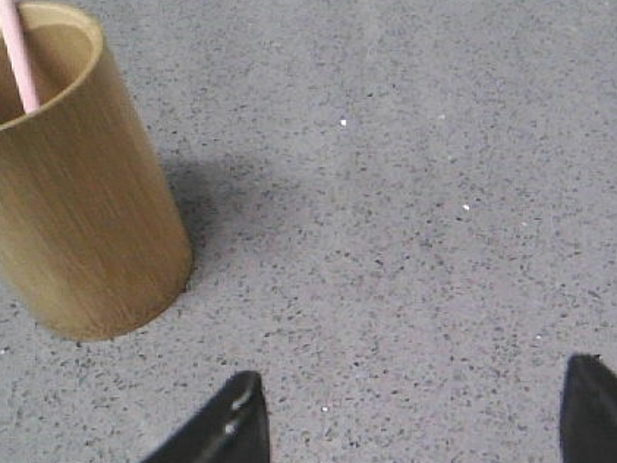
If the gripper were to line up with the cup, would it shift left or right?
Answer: left
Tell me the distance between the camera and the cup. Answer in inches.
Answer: ~10 in
